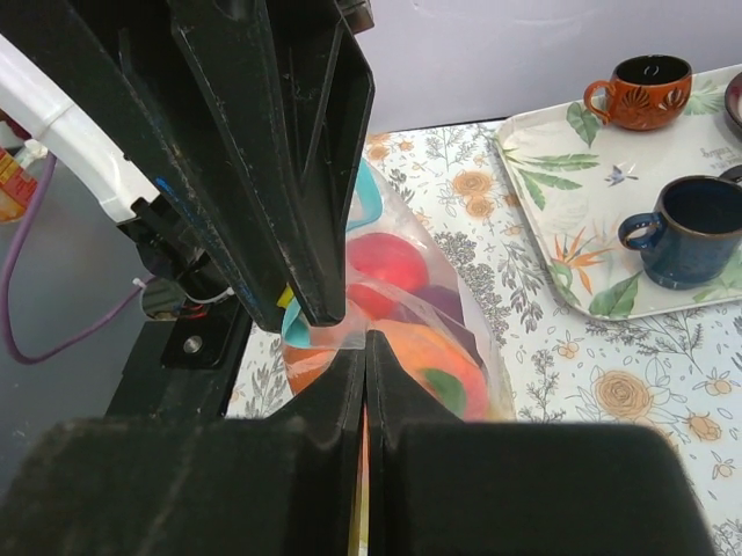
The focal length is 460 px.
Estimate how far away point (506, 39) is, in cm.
57.3
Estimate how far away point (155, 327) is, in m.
0.495
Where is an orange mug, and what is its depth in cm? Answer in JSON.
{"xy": [638, 90], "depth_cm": 47.2}
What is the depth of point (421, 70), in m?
0.622
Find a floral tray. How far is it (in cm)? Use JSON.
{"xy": [568, 209], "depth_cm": 47.0}
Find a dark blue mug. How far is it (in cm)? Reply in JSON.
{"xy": [696, 238], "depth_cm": 32.9}
